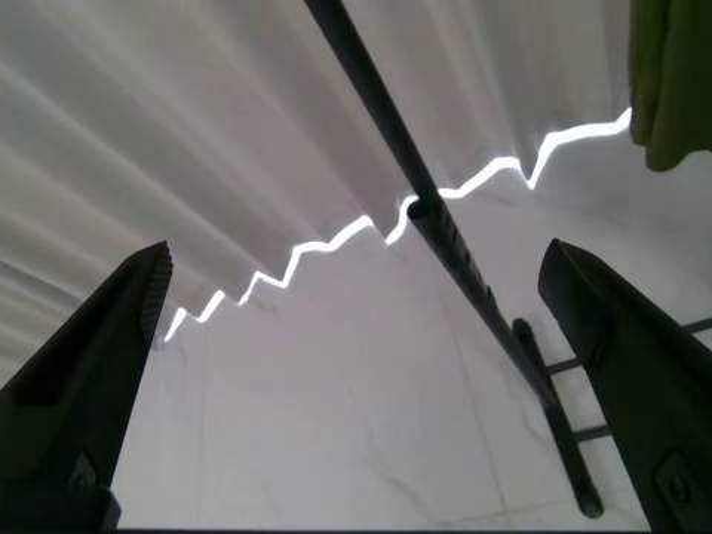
(1) How far into the scene is the spot at pixel (645, 206), counting from the camera, in mm? A rough figure will do. Reply in plain English.
Solution: The camera sees the spot at pixel (645, 206) at a depth of 1155 millimetres.
(2) whats closer to the camera the spot at pixel (31, 300) or the spot at pixel (83, 156)
Reply in plain English.
Solution: Checking the spot at pixel (31, 300) against the spot at pixel (83, 156), the one with less depth is the spot at pixel (83, 156).
(3) What's the depth of the spot at pixel (619, 57) in this frame, in mm? A rough figure will do. Reply in plain English.
Solution: The camera's distance to the spot at pixel (619, 57) comes out to 1122 millimetres.
(4) Estimate depth: the spot at pixel (460, 429). Answer in mm. A rough figure will do. Reply in plain English.
Solution: The spot at pixel (460, 429) has a depth from the camera of 1099 millimetres.
(5) In this image, which is closer: the spot at pixel (67, 211) or the spot at pixel (187, 89)? Reply in plain English.
Solution: Comparing the spot at pixel (67, 211) with the spot at pixel (187, 89), the nearer to the camera is the spot at pixel (187, 89).
